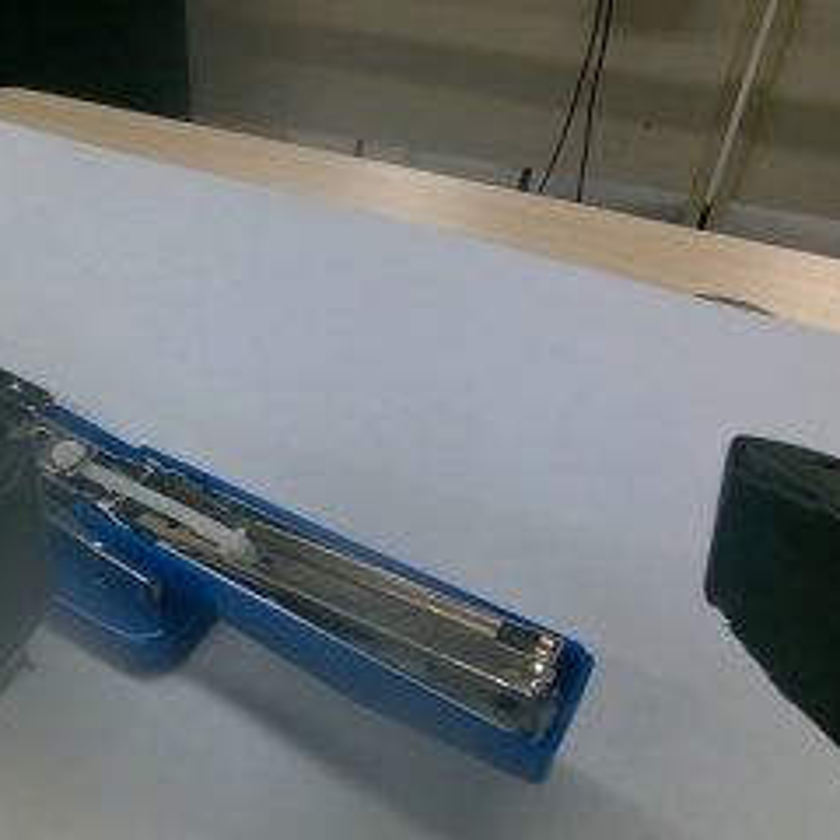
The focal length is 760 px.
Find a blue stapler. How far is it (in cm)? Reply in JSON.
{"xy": [180, 554], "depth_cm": 16.2}
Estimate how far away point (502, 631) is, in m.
0.136
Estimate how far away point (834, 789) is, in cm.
15.0
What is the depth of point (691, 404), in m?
0.240
